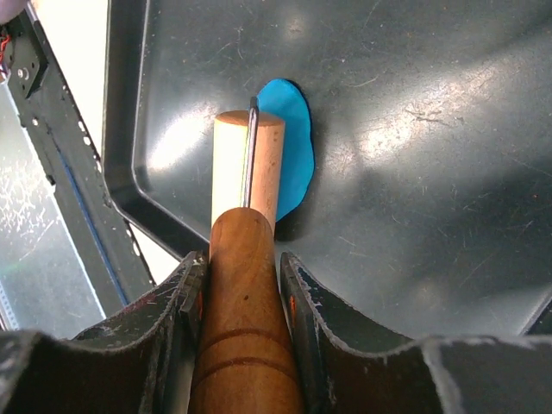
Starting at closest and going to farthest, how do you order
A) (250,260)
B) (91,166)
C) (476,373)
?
(476,373)
(250,260)
(91,166)

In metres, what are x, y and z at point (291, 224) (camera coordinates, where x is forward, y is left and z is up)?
(0.251, -0.010, -0.012)

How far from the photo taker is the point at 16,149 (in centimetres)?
48.1

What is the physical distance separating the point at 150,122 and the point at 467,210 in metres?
0.25

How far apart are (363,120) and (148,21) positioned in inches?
7.66

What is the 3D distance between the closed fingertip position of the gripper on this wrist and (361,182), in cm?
9.7

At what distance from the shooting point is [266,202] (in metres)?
0.21

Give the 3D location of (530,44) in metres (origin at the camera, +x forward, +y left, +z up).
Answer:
(0.159, -0.105, 0.067)

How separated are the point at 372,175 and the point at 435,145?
36 mm

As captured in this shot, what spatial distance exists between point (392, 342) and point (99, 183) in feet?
1.25

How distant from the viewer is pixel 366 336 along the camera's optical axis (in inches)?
2.86

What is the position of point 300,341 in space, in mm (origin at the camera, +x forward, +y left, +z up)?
(98, -6, -35)

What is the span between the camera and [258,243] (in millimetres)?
143

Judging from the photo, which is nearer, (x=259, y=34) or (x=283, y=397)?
(x=283, y=397)

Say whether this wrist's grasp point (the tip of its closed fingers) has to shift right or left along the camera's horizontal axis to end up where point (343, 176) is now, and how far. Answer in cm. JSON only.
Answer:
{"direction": "right", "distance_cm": 5.1}

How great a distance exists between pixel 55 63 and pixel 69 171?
0.12 metres

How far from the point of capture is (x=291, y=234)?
252 mm

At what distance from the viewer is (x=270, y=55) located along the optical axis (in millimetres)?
231

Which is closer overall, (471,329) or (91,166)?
(471,329)

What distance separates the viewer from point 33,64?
0.40 metres

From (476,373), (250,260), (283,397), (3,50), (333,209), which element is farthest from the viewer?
(3,50)

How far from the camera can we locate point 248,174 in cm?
19.1

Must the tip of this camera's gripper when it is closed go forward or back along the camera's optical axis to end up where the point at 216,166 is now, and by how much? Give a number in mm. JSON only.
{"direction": "forward", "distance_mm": 61}

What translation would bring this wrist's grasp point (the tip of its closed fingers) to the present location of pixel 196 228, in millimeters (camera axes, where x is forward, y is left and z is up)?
(160, 55, 4)

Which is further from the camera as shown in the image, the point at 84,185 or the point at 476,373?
the point at 84,185

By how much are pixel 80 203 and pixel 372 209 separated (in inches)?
13.31

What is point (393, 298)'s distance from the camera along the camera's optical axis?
22.0 centimetres
